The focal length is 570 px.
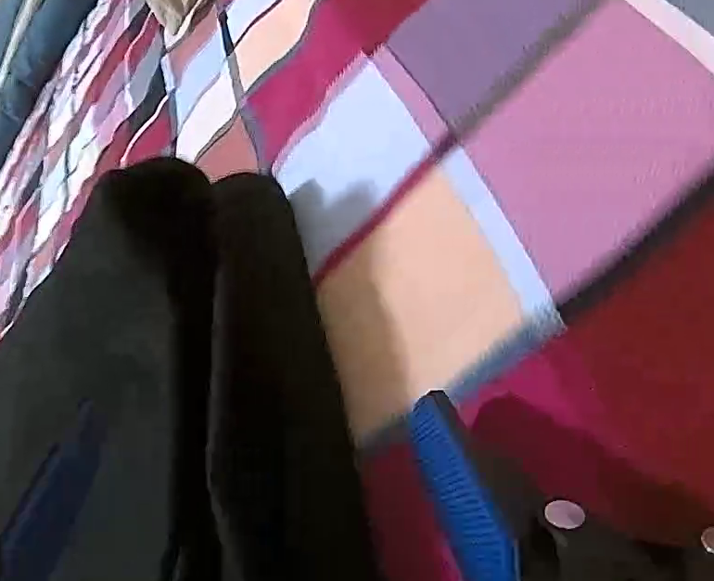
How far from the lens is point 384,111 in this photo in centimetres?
18.8

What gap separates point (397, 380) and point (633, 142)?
0.285ft

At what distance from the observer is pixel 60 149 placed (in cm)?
59.8

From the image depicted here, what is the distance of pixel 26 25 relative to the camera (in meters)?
0.776

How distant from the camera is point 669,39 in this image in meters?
0.118

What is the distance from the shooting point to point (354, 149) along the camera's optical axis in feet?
0.636

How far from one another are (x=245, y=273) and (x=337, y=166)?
0.056m

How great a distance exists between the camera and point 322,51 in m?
0.229

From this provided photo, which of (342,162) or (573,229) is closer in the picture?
(573,229)

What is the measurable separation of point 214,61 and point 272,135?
0.419ft

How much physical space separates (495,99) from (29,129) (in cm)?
89.7

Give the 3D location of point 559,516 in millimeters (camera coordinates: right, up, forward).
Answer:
(33, -35, 81)

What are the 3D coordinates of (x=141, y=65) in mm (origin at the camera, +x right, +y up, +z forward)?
(-189, 203, 460)

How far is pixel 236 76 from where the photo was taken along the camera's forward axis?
290mm

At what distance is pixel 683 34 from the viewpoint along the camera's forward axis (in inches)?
4.55

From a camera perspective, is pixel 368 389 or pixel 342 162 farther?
pixel 342 162

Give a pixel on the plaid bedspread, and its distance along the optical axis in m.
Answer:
[674,176], 0.113 m

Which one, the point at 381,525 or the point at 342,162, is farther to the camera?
the point at 342,162
